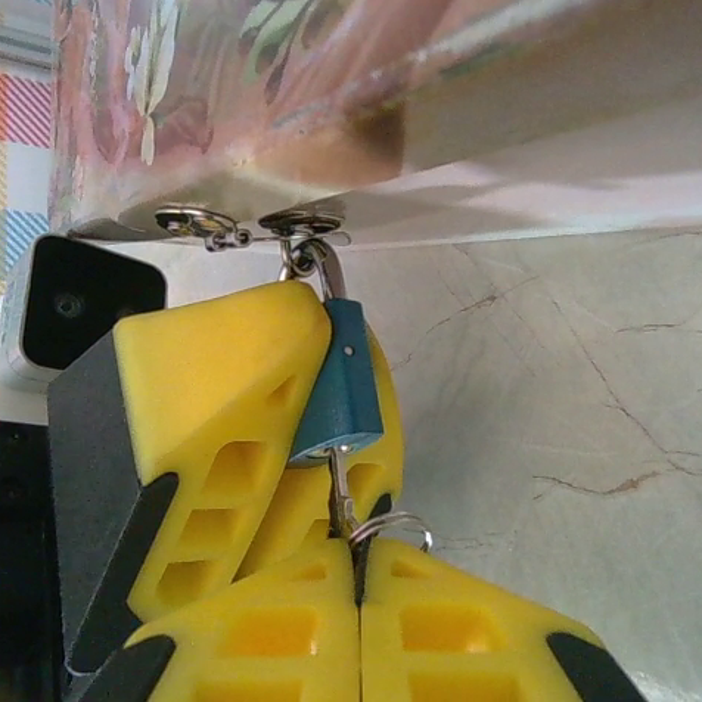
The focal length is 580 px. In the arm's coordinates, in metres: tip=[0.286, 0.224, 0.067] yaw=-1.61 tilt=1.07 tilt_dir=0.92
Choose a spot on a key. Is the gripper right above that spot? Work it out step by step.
Key: at (344, 488)
Spot straight below the gripper: (579, 521)
Gap right in the picture ~ -0.006 m
Gap up in the picture ~ 0.012 m
Picture right, in the arm's axes = (cos(yaw), sin(yaw)) = (cos(-1.61), sin(-1.61)) = (-0.039, -0.999)
Picture up, in the arm's axes = (-sin(yaw), cos(yaw)) = (0.999, -0.039)
Move = gap right * picture right + gap up * picture up = -0.006 * (-0.039, -0.999) + 0.012 * (0.999, -0.039) = (0.012, 0.006) m
Goal = tip + move = (0.286, 0.224) + (0.012, 0.006) = (0.298, 0.230) m
Distance to move = sqrt(0.012**2 + 0.006**2) = 0.013 m
Lined up (within 0.02 m)? 0.013 < 0.02, so yes
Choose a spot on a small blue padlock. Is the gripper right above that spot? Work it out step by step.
Small blue padlock: at (342, 390)
Spot straight below the gripper: (579, 521)
Gap right in the picture ~ 0.000 m
Gap up in the picture ~ 0.029 m
Picture right, in the arm's axes = (cos(yaw), sin(yaw)) = (cos(-1.61), sin(-1.61)) = (-0.039, -0.999)
Picture up, in the arm's axes = (-sin(yaw), cos(yaw)) = (0.999, -0.039)
Move = gap right * picture right + gap up * picture up = 0.000 * (-0.039, -0.999) + 0.029 * (0.999, -0.039) = (0.029, -0.001) m
Goal = tip + move = (0.286, 0.224) + (0.029, -0.001) = (0.315, 0.223) m
Distance to move = sqrt(0.029**2 + (-0.001)**2) = 0.029 m
Lined up (within 0.02 m)? 0.029 >= 0.02, so no
